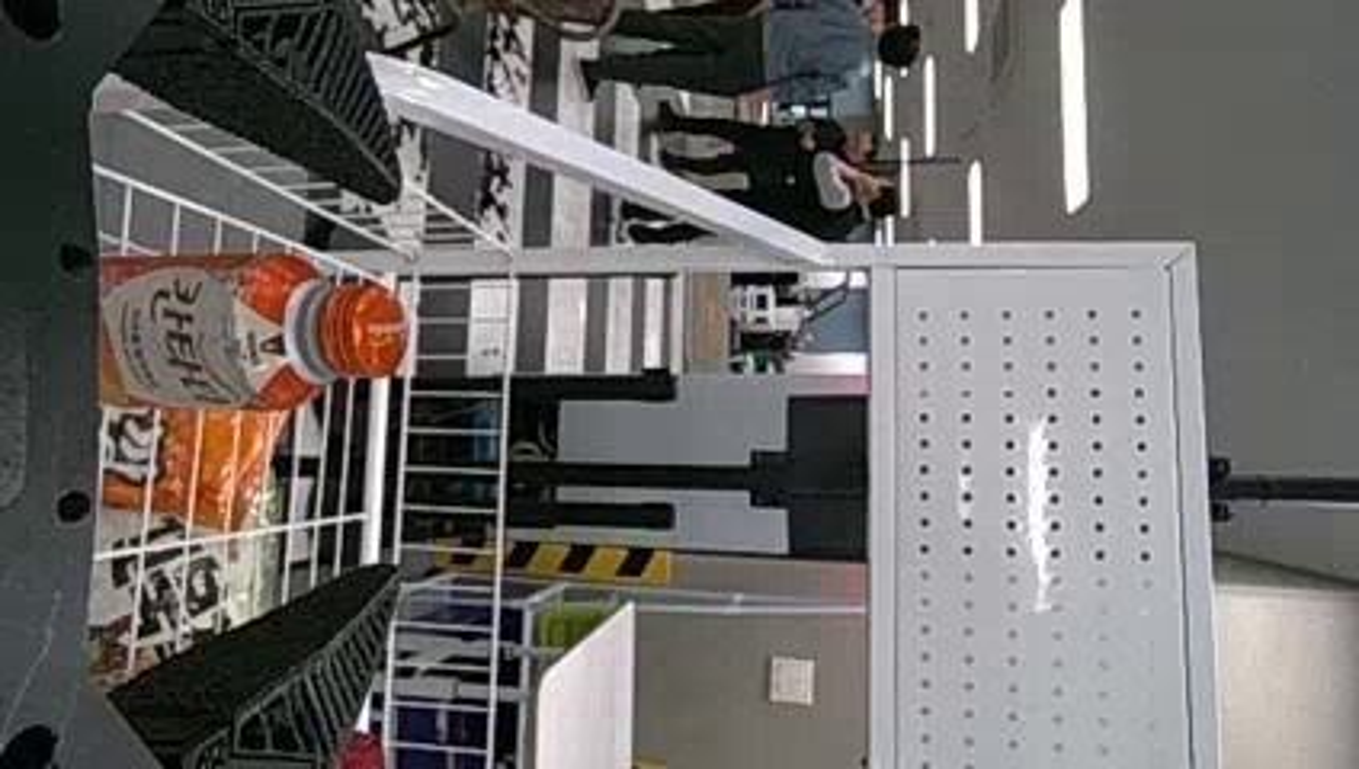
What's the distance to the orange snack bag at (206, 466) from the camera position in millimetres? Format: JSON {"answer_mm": 474}
